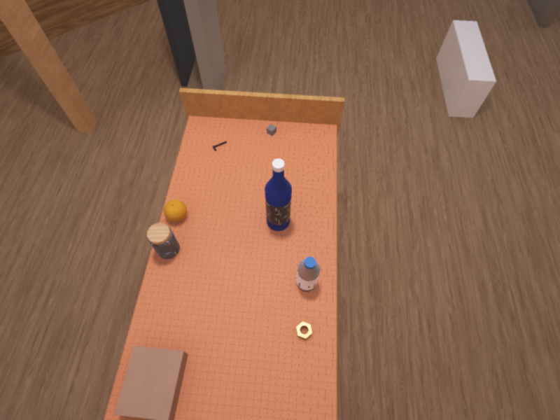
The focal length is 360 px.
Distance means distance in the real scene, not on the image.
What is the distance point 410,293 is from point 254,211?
0.94 m

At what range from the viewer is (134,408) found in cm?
85.3

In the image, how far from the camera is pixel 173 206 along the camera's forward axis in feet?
3.67

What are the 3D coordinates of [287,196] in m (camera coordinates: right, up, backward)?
(0.020, 0.037, -0.993)

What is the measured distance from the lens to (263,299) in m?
1.04

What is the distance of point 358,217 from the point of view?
189.8 centimetres

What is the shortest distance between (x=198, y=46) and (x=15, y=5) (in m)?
0.79

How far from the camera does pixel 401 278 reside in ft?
5.68

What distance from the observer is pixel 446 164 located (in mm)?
2076

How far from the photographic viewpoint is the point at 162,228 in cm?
102.0

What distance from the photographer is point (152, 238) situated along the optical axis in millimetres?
1005

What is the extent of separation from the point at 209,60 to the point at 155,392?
170.4 centimetres

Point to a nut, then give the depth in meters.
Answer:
(300,334), 0.973 meters

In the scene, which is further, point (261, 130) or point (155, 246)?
point (261, 130)

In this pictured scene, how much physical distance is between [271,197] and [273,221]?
132 millimetres

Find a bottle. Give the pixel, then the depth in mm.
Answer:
(278,198), 987 mm

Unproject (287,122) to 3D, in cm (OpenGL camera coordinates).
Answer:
(2.8, 33.3, -138.5)

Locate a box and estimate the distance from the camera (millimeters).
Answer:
[152, 383], 880 millimeters

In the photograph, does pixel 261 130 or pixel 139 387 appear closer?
pixel 139 387
